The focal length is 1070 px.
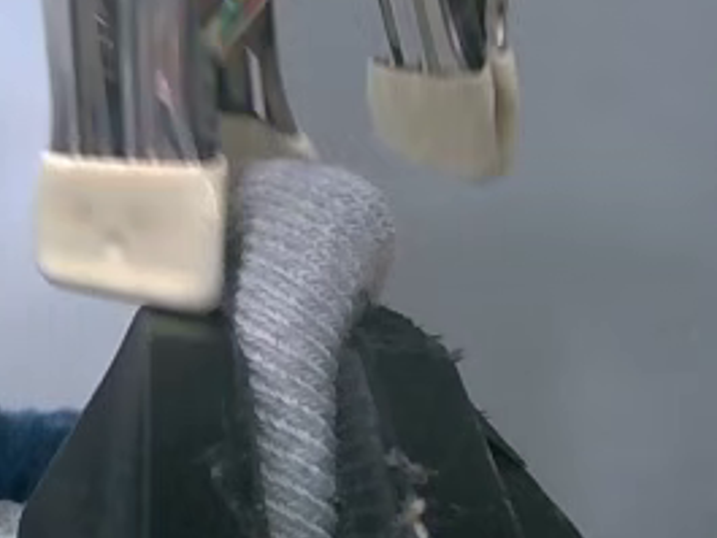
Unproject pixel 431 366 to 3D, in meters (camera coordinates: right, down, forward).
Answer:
(0.005, 0.008, 0.085)

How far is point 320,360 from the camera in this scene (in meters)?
0.084

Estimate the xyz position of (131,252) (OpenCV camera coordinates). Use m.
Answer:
(-0.020, -0.001, 0.089)

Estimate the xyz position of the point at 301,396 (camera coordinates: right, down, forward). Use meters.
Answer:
(-0.005, 0.010, 0.082)

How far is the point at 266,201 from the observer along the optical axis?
94 mm

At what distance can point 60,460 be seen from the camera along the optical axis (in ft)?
0.246

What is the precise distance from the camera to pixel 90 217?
91 mm

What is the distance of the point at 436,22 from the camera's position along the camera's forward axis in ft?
0.489

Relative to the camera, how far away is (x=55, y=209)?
0.302ft

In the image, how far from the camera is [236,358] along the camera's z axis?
0.083 m

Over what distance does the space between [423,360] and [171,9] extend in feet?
0.115

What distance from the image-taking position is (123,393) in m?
0.079

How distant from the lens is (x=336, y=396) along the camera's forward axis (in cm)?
8.3

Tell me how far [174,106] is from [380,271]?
0.024m
